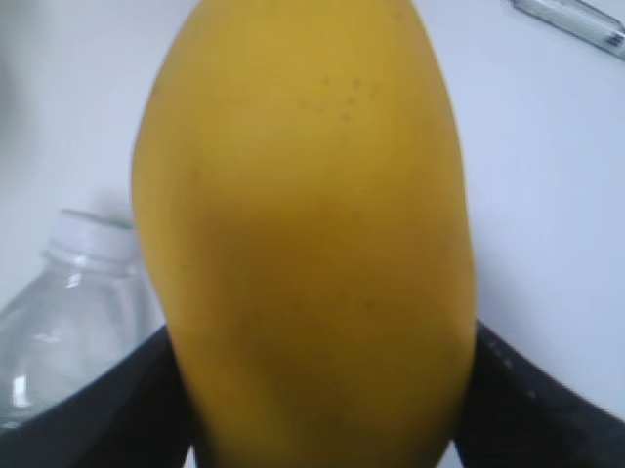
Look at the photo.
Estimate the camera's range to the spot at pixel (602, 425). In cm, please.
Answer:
~7.1 cm.
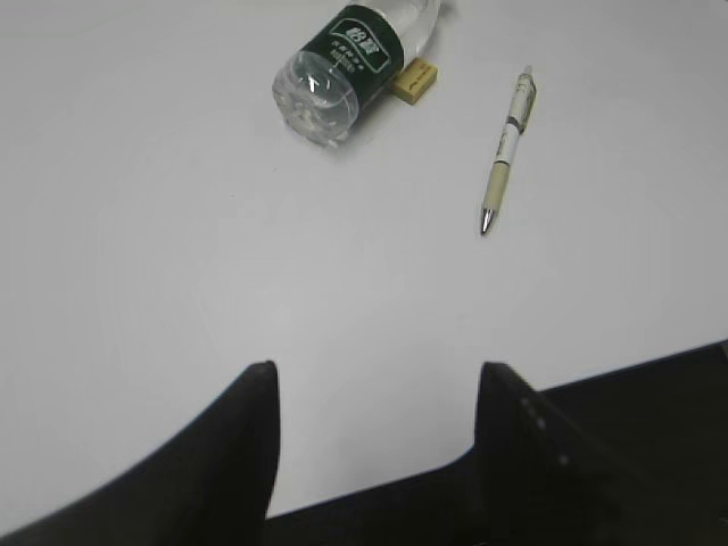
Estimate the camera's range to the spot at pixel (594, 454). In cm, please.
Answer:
~8.2 cm.
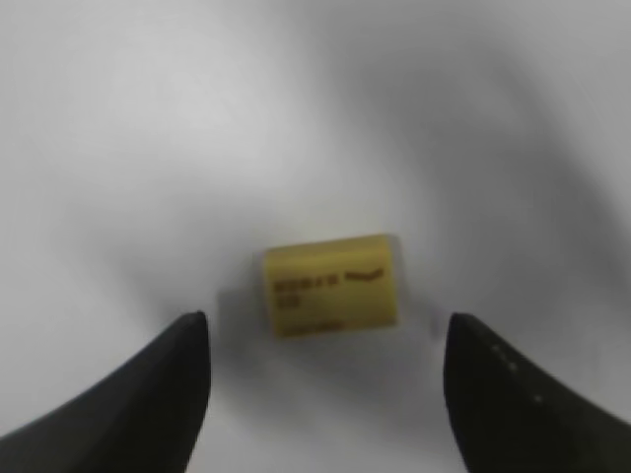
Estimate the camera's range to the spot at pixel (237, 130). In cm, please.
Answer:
~12.0 cm.
